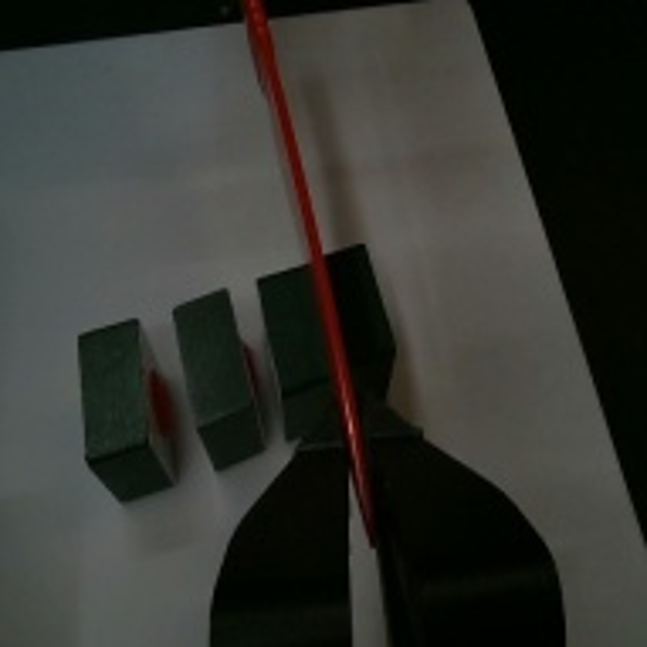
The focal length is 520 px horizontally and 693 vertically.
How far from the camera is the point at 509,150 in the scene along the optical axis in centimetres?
23.7

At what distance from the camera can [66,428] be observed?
0.193 metres

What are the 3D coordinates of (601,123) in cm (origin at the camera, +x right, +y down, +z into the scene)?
(13.2, -7.1, 24.3)

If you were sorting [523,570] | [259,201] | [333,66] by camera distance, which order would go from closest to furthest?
[523,570], [259,201], [333,66]

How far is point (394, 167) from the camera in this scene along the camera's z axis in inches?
9.23

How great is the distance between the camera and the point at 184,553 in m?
0.175

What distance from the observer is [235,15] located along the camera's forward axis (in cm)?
27.4

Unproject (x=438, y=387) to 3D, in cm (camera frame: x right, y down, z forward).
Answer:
(4.4, 1.8, 19.5)

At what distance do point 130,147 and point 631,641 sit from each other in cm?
24.6

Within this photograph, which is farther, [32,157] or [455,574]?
[32,157]

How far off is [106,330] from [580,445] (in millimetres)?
167

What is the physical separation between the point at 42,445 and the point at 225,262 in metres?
0.084

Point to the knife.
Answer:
(299, 191)

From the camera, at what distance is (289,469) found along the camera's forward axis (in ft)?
0.343

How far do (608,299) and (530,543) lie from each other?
0.528 ft

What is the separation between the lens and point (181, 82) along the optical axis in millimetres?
255

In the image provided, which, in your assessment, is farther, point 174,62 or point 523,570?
point 174,62

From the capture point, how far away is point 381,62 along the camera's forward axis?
0.258 meters
